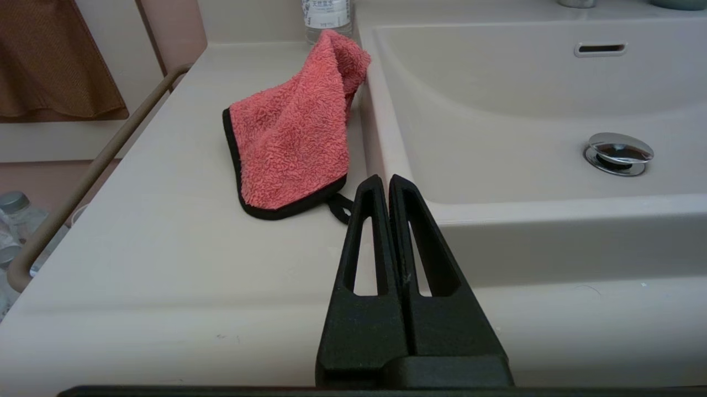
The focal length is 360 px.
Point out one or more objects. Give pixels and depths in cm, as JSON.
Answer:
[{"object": "rail", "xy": [92, 175], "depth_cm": 33.7}, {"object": "towel", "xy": [293, 138], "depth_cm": 26.2}]

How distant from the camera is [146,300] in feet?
0.707

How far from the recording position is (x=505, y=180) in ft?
1.289

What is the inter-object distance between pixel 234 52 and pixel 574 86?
1.599 ft

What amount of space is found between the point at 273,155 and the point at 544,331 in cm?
21.1

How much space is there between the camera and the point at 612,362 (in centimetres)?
20.7

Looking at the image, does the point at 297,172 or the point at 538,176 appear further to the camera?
the point at 538,176

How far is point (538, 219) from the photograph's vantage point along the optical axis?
189 millimetres

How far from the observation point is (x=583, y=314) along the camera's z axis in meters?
0.209

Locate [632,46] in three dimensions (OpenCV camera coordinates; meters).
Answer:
(0.354, -0.201, 0.449)

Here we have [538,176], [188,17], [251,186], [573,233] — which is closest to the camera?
[573,233]

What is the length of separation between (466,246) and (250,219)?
15.7 cm

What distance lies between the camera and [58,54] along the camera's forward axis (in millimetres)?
536

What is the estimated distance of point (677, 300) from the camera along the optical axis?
0.692 feet

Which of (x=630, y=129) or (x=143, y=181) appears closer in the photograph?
(x=143, y=181)

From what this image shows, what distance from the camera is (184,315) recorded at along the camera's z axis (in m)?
0.204

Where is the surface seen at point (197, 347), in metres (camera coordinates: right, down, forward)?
(-0.086, 0.079, 0.195)

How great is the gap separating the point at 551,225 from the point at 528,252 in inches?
0.84
